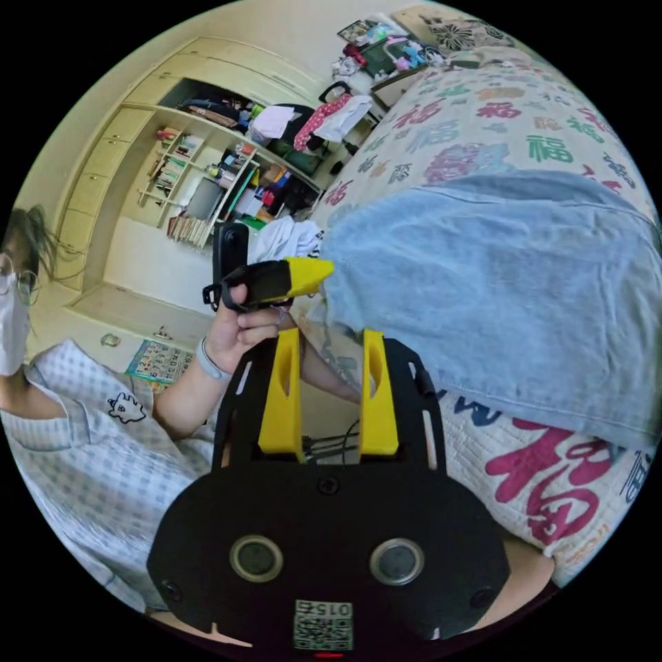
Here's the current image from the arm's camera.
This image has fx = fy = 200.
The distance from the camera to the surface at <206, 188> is 1532 mm.
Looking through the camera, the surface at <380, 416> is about 70 mm away.
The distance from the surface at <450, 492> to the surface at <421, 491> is 10 mm.
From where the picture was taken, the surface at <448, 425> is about 214 mm away.
